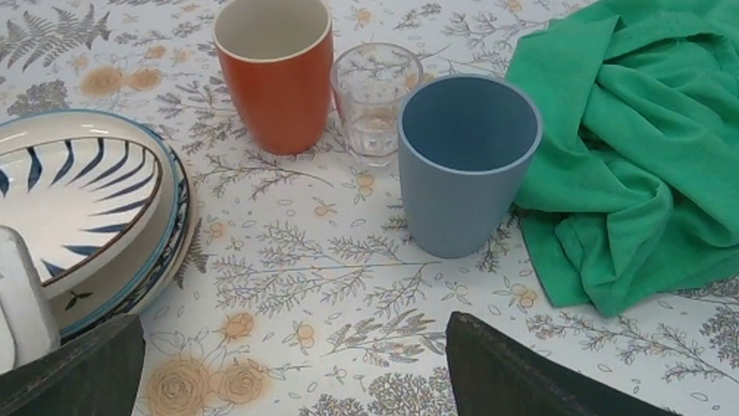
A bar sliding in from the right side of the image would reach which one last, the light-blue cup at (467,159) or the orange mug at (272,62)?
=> the orange mug
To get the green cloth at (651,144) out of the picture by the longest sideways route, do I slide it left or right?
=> left
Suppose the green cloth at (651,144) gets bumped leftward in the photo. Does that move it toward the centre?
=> yes
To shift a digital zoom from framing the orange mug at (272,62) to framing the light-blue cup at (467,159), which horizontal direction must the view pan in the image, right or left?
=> right
